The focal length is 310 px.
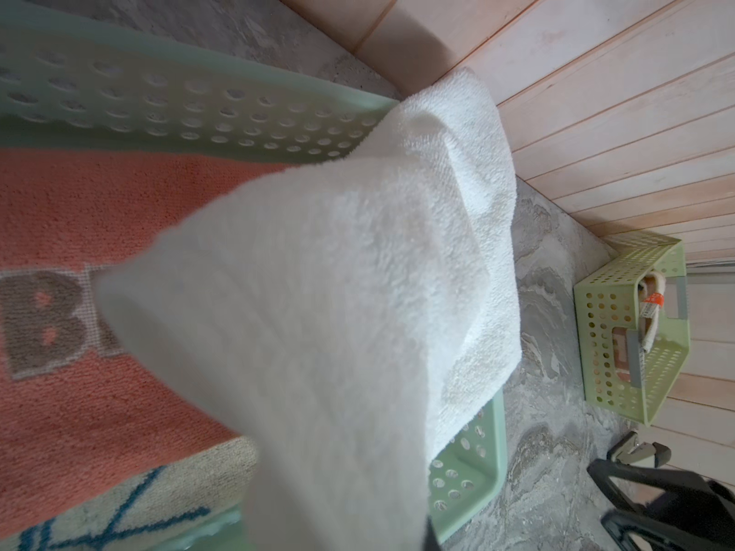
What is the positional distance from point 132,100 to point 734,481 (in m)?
1.034

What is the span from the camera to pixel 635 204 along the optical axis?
442 mm

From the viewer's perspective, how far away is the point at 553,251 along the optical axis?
44.0 cm

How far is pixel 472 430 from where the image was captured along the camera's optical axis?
0.241 m

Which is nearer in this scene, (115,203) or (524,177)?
(115,203)

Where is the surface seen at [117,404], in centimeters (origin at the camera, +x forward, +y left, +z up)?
(13.6, 10.7, -5.2)

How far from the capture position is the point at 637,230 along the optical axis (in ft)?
1.718

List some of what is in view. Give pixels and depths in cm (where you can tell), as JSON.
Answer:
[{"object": "coral towel", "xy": [67, 201], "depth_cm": 13.4}, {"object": "white towel", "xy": [329, 286]}]

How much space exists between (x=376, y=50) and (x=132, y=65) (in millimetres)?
191

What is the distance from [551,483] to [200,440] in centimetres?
49.2

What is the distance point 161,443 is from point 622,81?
1.296 ft

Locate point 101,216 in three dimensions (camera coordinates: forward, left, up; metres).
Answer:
(0.140, 0.115, 0.024)

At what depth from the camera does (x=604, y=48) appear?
0.227 meters

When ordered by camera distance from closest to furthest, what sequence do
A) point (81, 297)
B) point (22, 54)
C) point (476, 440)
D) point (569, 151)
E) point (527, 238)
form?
1. point (22, 54)
2. point (81, 297)
3. point (476, 440)
4. point (569, 151)
5. point (527, 238)

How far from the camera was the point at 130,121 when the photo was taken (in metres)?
0.150

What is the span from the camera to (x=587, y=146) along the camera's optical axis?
33.2cm

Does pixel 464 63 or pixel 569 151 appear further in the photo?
pixel 569 151

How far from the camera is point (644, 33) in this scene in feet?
0.698
